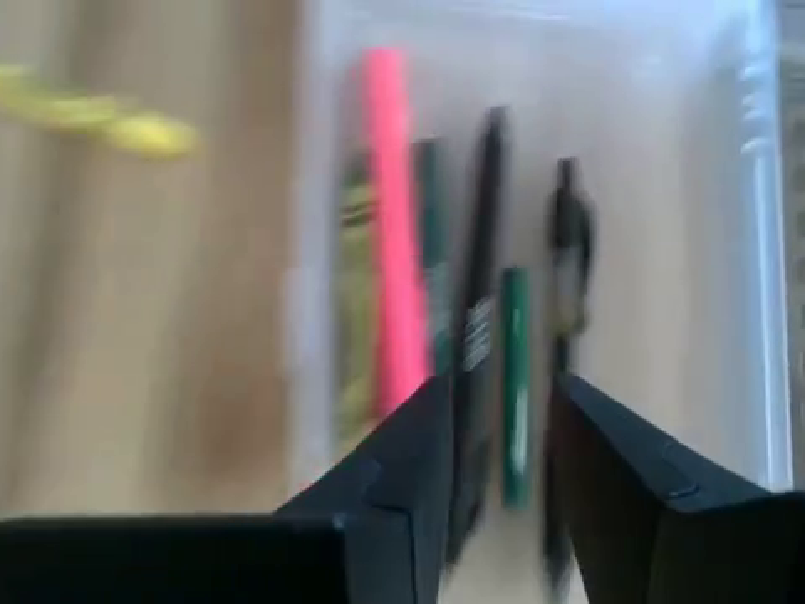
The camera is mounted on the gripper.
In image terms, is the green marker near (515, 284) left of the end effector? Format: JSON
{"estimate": false}
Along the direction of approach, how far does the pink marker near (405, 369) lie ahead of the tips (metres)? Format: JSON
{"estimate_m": 0.043}
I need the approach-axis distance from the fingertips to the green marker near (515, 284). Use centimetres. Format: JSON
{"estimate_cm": 6.2}
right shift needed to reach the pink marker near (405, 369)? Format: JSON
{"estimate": false}
